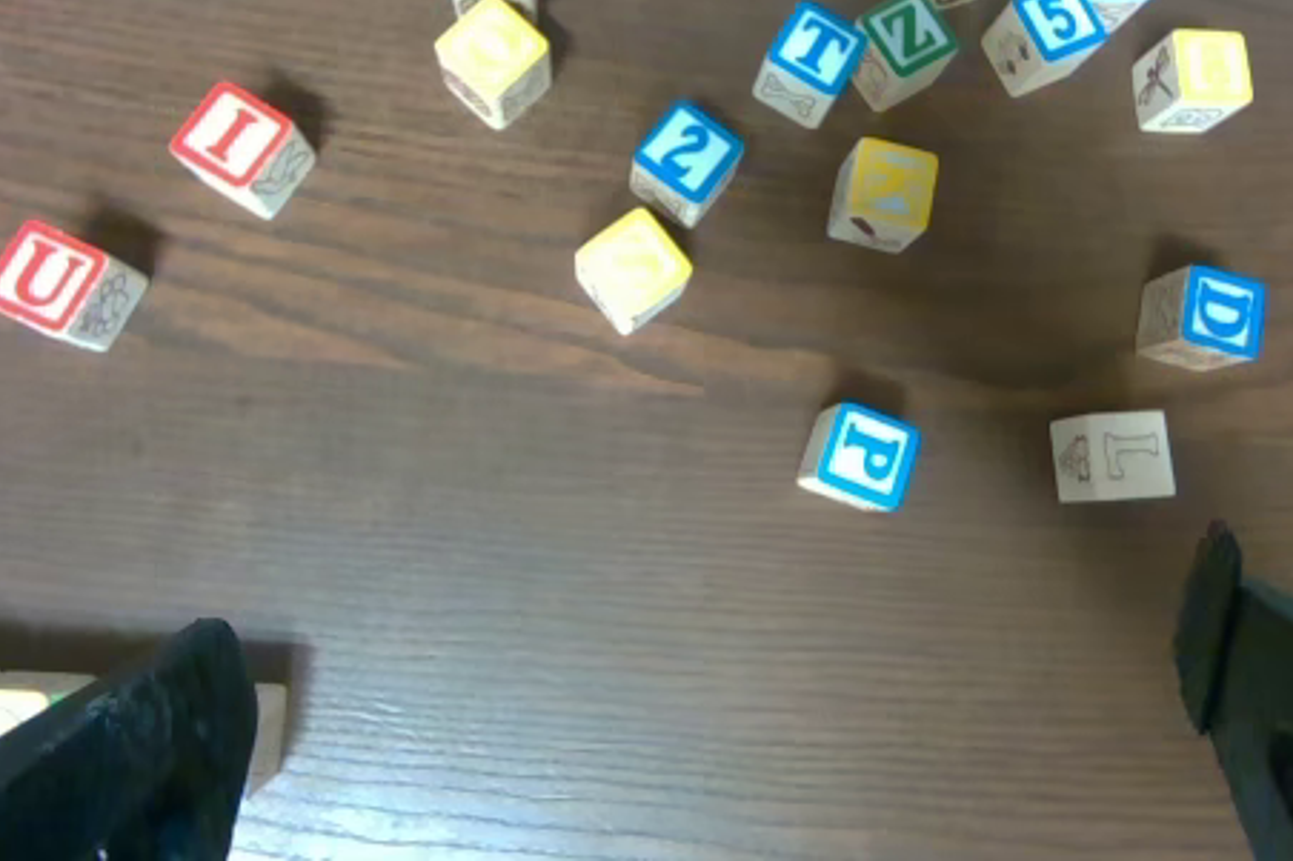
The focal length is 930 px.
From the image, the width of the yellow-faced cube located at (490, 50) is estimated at 38 millimetres.
